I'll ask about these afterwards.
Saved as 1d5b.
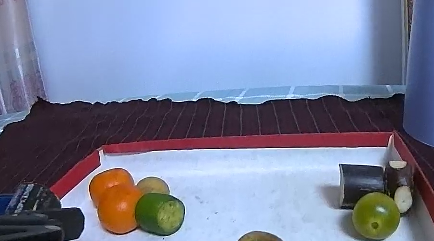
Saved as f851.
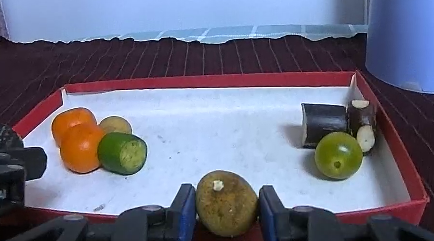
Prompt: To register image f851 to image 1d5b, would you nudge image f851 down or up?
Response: down

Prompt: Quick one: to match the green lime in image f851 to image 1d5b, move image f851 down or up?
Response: down

